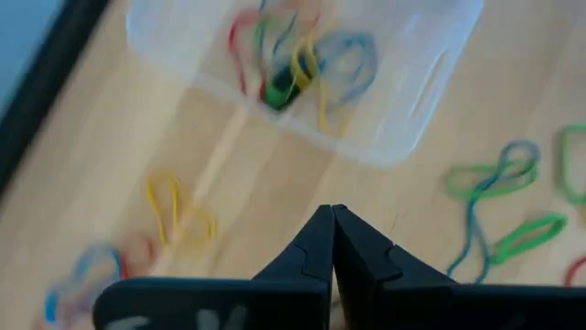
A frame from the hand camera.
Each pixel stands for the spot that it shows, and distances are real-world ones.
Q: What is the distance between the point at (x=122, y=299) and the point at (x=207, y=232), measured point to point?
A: Close to 9.0 inches.
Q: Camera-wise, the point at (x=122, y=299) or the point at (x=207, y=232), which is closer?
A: Should be the point at (x=122, y=299).
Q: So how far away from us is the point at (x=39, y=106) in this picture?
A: Around 9.9 inches.
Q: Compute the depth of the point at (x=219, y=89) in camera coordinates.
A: Around 10.3 inches.
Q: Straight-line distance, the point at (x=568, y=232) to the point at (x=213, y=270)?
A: approx 12.2 inches
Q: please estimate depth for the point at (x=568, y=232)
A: Looks like 10.1 inches.
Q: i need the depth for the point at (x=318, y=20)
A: About 10.4 inches.
